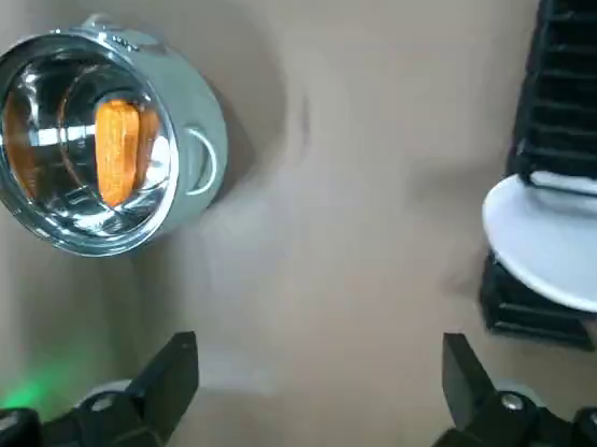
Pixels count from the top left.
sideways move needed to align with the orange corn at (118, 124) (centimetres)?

About 25.4 cm left, I think.

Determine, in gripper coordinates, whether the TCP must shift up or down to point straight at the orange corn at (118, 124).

The gripper should go up.

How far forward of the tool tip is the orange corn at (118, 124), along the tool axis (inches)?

Around 13.1 in to go.

